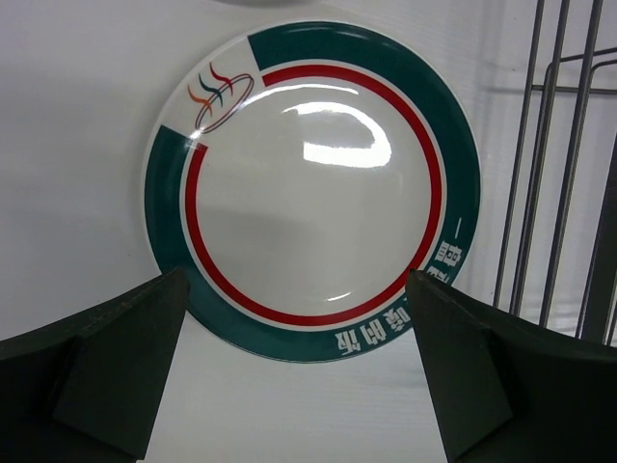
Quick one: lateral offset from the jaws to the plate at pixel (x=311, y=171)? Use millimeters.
Right 7mm
